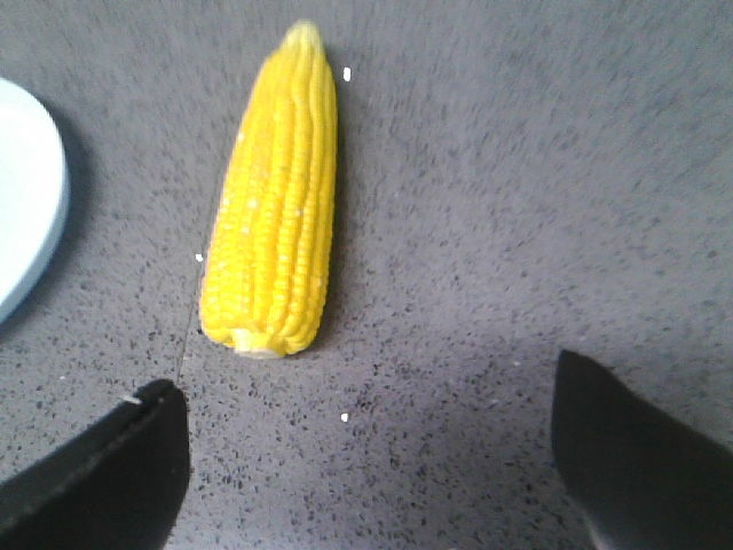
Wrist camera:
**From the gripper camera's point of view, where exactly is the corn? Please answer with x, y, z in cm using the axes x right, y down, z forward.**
[-3.8, 0.7, 22.0]

